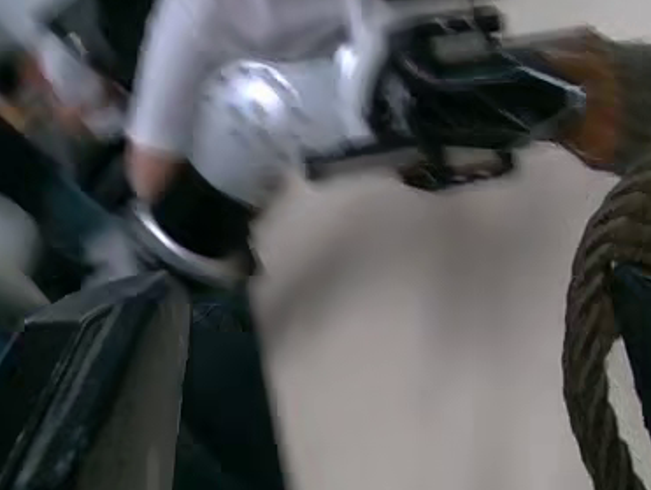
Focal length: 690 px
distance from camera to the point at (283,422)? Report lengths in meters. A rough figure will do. Approx. 0.37 meters
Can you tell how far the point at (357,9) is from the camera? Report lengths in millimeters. Approx. 264 millimeters
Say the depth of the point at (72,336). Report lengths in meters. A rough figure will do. Approx. 0.07 meters
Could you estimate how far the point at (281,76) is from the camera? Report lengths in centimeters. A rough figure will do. Approx. 34 centimeters
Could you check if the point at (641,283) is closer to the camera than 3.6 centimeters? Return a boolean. False
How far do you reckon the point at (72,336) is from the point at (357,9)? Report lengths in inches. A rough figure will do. Approx. 9 inches
